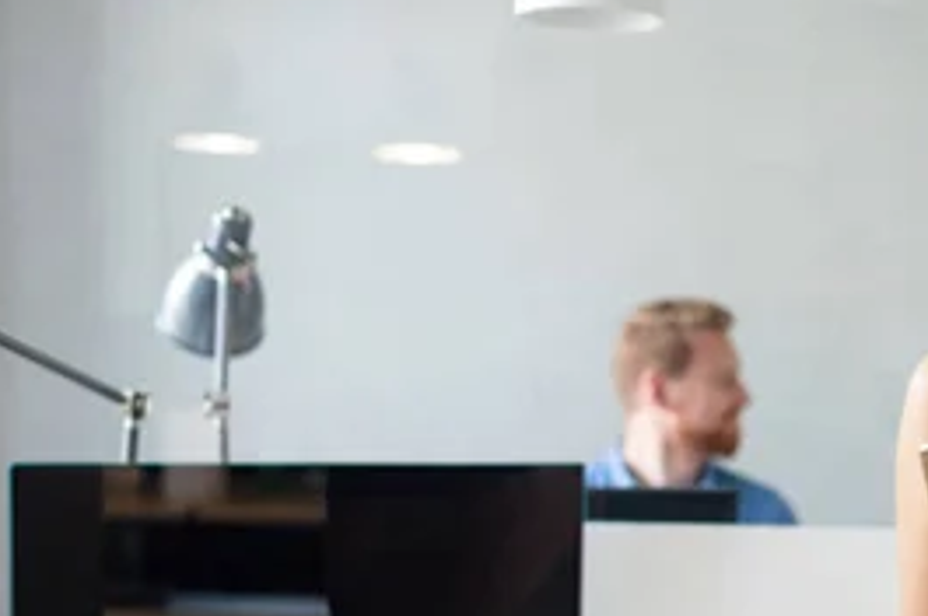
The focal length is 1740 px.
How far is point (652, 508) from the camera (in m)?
1.98
